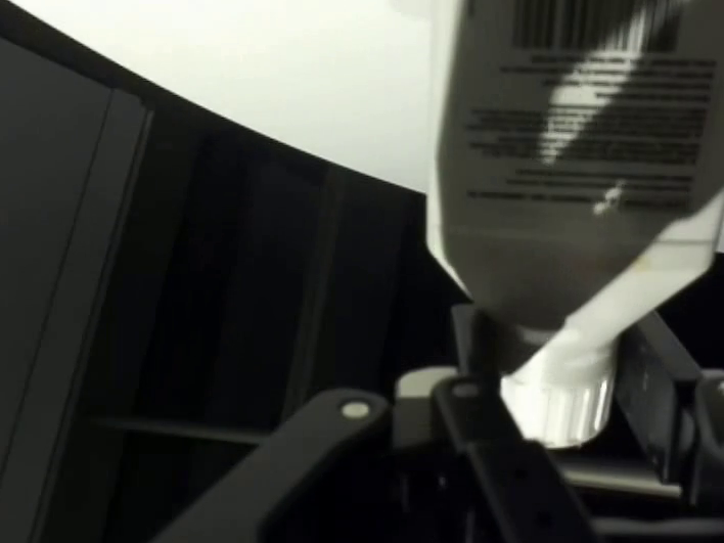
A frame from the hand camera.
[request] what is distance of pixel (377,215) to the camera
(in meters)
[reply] About 1.243 m
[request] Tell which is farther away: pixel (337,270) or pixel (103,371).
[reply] Pixel (103,371)
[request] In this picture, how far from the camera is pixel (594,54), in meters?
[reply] About 0.112 m
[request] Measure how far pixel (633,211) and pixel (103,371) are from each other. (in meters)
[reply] About 2.225 m
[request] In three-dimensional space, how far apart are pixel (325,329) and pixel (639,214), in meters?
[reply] About 1.030 m
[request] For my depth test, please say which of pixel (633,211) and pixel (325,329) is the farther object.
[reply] Pixel (325,329)
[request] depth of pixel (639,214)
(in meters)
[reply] About 0.124 m
